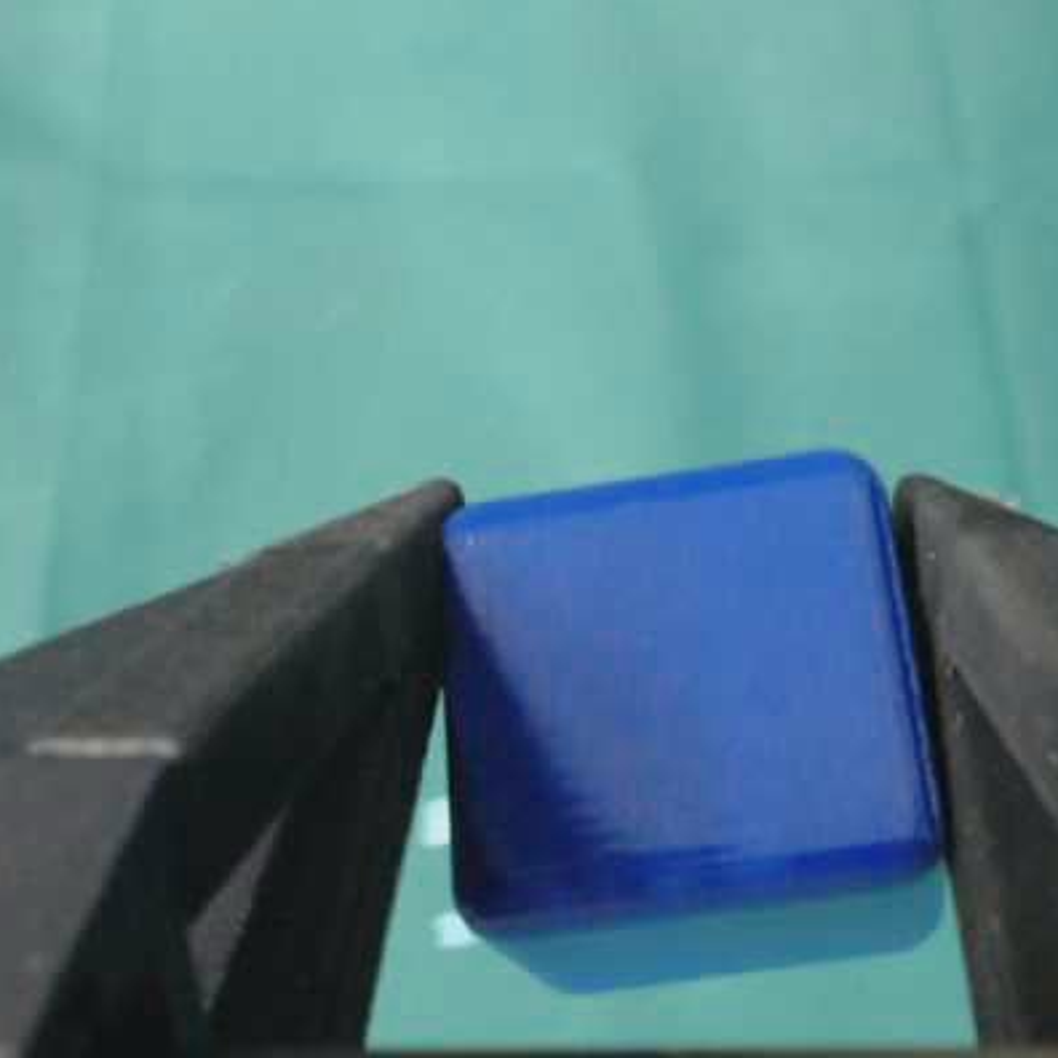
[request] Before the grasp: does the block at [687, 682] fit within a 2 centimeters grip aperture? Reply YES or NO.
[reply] NO
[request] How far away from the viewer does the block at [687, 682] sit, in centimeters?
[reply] 14.1
